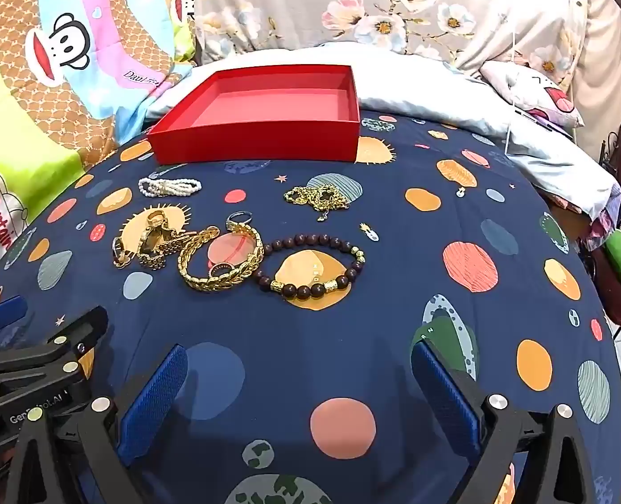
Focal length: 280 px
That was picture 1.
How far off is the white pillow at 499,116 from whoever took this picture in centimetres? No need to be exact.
41
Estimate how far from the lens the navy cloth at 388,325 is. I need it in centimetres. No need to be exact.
14
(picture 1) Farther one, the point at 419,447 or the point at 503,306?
point at 503,306
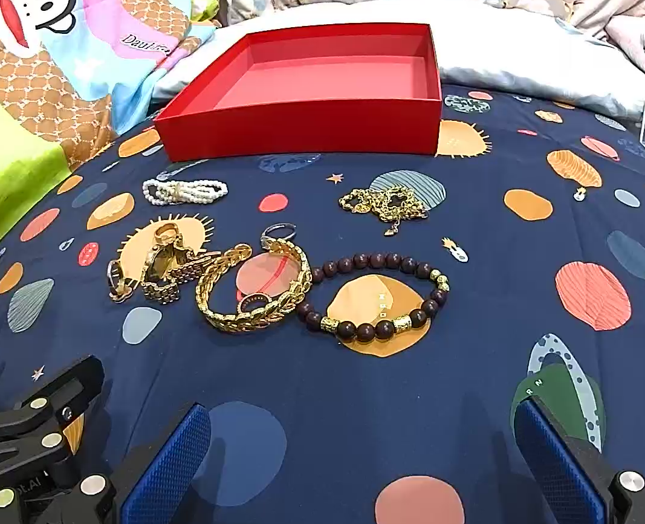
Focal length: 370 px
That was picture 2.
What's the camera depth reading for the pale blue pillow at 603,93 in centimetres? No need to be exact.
36
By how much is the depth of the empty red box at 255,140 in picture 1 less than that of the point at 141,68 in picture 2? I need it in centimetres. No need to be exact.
24
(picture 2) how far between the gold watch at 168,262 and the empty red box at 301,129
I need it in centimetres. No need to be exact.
14
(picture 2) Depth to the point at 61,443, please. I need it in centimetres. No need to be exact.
8
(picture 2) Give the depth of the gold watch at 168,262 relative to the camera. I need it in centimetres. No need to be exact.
21
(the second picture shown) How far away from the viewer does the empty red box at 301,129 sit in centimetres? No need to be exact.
28
